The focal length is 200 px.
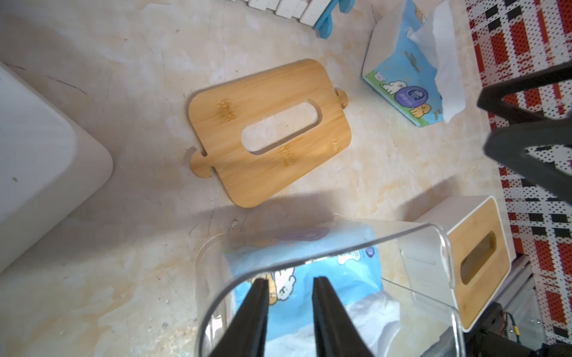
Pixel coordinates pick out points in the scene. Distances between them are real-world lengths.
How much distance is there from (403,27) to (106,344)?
1.320ft

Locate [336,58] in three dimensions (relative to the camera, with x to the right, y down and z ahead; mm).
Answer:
(64, -148, 269)

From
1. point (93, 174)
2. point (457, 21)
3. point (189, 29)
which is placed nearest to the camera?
point (93, 174)

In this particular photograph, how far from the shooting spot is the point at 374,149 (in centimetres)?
28.4

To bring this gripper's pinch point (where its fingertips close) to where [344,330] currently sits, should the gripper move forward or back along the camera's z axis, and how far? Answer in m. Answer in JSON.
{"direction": "back", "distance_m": 0.032}

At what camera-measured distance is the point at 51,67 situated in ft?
0.465

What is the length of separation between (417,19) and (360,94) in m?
0.105

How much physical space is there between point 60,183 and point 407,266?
0.356 m

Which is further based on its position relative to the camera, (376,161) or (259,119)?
(376,161)

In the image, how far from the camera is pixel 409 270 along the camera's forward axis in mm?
284

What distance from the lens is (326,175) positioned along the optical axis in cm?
24.2

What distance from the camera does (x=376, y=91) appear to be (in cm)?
29.7

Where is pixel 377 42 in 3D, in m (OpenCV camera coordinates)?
(0.122, -0.175, 0.279)

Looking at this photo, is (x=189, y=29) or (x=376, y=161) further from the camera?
(x=376, y=161)

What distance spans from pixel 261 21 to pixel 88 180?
0.212 m

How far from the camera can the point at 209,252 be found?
0.176m

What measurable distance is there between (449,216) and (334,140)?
201 mm

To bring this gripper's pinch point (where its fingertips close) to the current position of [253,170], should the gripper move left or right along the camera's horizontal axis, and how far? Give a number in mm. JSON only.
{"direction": "left", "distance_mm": 35}

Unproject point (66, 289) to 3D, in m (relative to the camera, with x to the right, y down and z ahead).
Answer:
(-0.150, 0.071, 0.135)

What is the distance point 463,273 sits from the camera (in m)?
0.278

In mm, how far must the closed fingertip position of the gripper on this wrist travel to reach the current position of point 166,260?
120

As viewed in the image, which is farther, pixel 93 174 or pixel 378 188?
pixel 378 188

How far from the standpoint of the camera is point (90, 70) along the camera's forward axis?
15.2cm

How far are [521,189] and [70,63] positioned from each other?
2.642ft

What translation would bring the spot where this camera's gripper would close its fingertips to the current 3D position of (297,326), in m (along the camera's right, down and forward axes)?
(0.006, 0.047, 0.044)

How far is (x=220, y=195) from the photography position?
18.5 centimetres

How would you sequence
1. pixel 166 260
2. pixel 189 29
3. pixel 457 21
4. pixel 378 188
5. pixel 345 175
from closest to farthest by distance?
pixel 166 260 < pixel 189 29 < pixel 345 175 < pixel 378 188 < pixel 457 21
